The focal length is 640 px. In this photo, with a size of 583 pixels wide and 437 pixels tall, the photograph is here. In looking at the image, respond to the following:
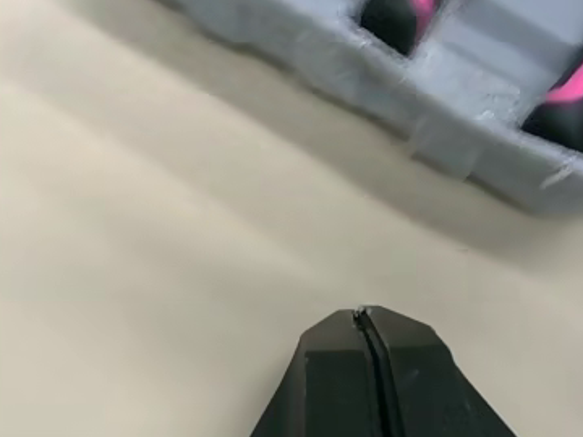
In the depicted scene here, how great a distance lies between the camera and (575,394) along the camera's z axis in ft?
0.319

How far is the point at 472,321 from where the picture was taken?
0.102 metres

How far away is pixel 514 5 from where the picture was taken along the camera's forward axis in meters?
0.126

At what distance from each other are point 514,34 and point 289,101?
0.047m

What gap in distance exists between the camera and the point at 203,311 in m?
0.099

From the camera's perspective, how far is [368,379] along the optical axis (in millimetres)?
73

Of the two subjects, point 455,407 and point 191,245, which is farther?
point 191,245

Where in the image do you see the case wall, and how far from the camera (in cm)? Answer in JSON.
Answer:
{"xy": [442, 130], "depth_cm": 10.8}

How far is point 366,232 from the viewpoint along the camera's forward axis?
108mm

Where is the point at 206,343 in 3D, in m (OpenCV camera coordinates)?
(-0.013, 0.019, 0.096)

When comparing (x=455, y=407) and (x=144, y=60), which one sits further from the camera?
(x=144, y=60)

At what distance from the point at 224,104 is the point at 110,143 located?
21mm

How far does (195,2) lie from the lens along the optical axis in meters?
0.121

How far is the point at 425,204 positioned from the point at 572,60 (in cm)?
4.5

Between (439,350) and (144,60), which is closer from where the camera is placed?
(439,350)

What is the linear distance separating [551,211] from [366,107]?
37 millimetres

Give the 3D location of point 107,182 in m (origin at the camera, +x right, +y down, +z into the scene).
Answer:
(-0.031, -0.006, 0.108)

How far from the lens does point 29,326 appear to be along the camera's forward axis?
0.096 meters
